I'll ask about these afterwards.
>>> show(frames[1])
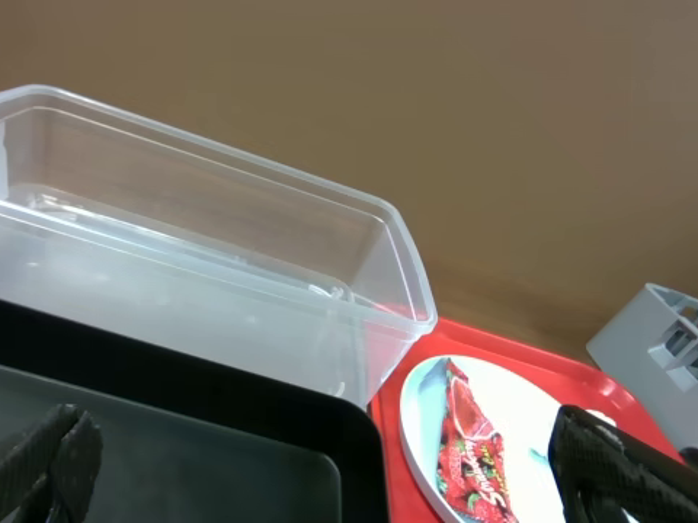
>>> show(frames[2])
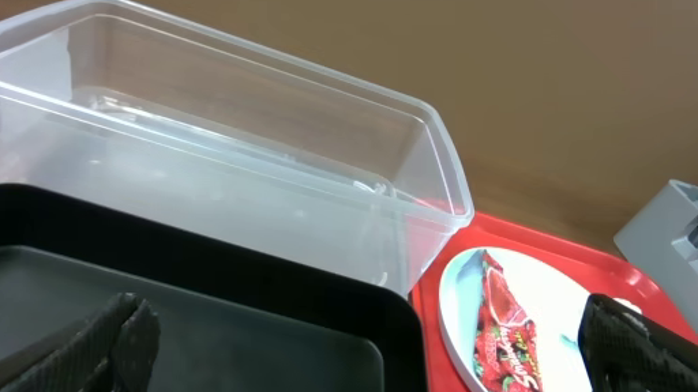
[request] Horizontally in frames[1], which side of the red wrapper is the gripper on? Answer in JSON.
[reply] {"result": "left"}
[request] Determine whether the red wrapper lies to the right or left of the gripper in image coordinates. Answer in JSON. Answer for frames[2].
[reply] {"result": "right"}
